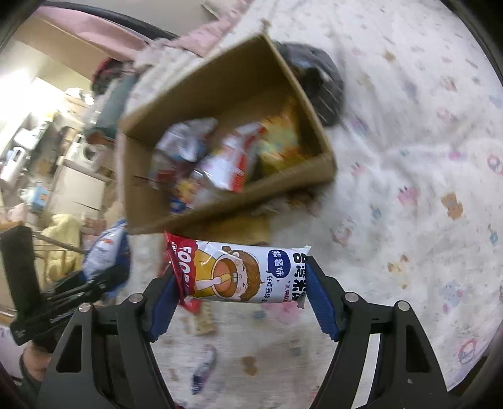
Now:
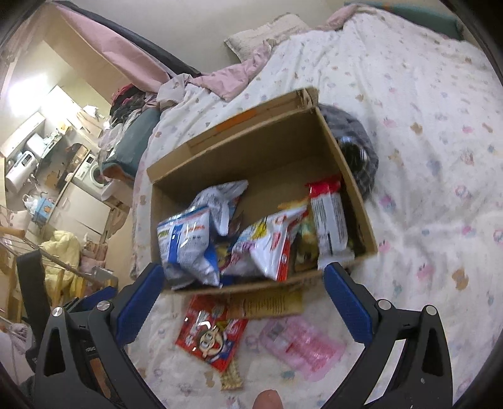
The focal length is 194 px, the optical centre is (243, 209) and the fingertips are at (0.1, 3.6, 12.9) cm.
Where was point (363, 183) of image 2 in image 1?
[328, 105]
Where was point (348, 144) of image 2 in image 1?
[308, 68]
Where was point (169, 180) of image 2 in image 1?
[138, 126]
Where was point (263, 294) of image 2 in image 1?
[228, 224]
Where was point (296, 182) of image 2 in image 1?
[260, 110]
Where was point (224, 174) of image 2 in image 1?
[190, 114]
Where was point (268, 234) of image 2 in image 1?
[224, 152]
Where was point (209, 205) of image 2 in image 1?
[175, 136]
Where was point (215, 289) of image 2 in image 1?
[179, 216]
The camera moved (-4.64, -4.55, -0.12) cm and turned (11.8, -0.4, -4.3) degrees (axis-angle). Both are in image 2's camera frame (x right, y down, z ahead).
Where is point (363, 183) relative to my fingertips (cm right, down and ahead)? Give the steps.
Match in image 1: (328, 105)
Lens distortion: too large to triangulate
Depth ~ 22.8 cm
Right of the camera ~ 16.5 cm
Down from the camera ~ -3.6 cm
From the fingertips = (right, down, depth) - fingertips = (16.5, -3.6, 22.8) - (0.1, 3.6, 12.9) = (16.4, -7.2, 9.9) cm
Would closing now pinch that exact spot? no
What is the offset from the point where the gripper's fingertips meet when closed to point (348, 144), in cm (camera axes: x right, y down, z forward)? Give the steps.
Match in image 1: (308, 68)
Lens distortion: noticeable, but triangulation still works here
Without the rotation = (308, 68) rotated by (-11.8, 0.4, 4.3) degrees = (310, 126)
Shift in x = 310 - 348 = -38 px
Pixels from centre = 310 - 243 = 67 px
Depth = (focal length * move right - pixels from centre * move ahead) / shift = (194 * (-4.64) - 67 * (-0.12)) / (-38) = (-900.16 - (-8.04)) / (-38) = -892.12 / (-38) = 23.5 cm
Right of the camera ~ 14.9 cm
Down from the camera ~ -9.3 cm
From the fingertips = (right, down, depth) - fingertips = (14.9, -9.3, 23.5) - (0.1, 3.6, 12.9) = (14.8, -12.9, 10.6) cm
Would closing now pinch that exact spot? no
